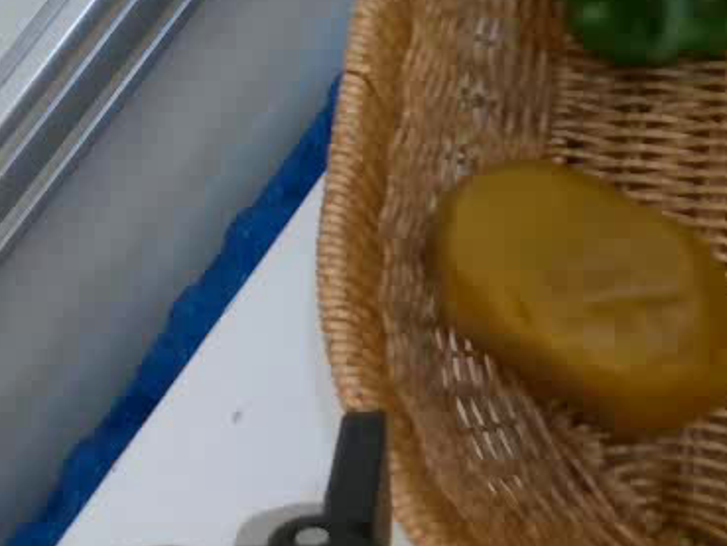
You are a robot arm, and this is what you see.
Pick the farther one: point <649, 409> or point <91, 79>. point <91, 79>
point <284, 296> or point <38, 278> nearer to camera point <284, 296>
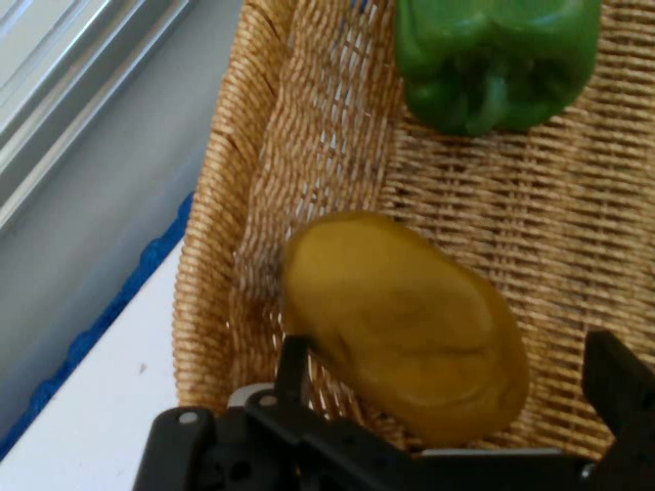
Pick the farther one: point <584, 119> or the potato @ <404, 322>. point <584, 119>
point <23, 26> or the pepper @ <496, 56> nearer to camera the pepper @ <496, 56>
